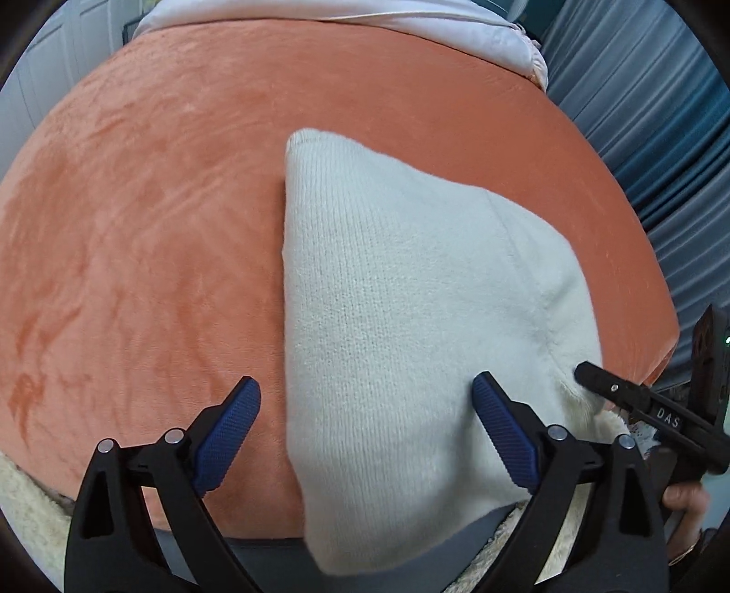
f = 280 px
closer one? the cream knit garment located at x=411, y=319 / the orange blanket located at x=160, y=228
the cream knit garment
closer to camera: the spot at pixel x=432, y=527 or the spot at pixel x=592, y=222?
the spot at pixel x=432, y=527
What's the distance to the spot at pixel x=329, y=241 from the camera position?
approx. 14.1 cm
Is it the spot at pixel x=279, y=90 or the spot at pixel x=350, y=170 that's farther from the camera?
the spot at pixel x=279, y=90
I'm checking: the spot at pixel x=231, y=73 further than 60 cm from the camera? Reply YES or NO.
NO
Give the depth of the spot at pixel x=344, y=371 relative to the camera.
approx. 11.6 cm
